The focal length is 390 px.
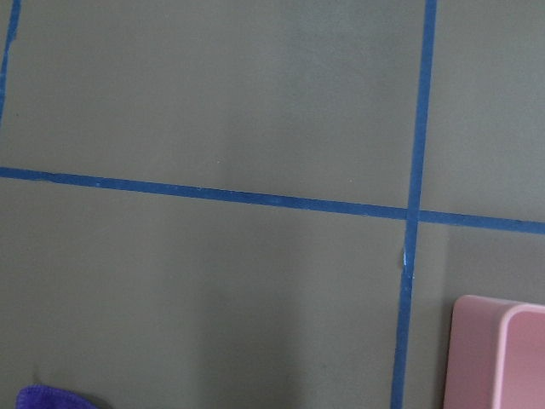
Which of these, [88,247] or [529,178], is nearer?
[529,178]

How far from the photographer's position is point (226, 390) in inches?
13.70

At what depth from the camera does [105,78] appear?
37.6cm

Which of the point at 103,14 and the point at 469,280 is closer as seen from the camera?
the point at 469,280

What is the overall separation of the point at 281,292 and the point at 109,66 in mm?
269

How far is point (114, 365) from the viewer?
357mm

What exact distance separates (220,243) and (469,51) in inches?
11.08

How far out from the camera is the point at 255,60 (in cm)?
36.5

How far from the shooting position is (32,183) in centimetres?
37.6

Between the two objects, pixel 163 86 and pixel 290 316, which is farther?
pixel 163 86

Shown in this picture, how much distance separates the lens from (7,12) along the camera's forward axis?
0.390 meters

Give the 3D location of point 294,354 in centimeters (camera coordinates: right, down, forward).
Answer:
(1.8, 13.2, 34.5)

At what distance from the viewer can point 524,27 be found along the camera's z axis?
347mm

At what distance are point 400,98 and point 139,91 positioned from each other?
0.242 meters

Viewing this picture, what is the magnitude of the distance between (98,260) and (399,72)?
1.064 ft

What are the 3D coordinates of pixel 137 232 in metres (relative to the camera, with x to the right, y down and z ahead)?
(-0.126, 0.027, 0.364)

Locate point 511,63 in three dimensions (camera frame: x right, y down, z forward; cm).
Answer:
(21.0, -12.3, 34.6)

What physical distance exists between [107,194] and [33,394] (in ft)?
0.635

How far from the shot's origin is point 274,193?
0.356m

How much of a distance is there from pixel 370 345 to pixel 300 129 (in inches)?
7.85

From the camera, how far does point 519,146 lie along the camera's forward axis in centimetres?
34.1
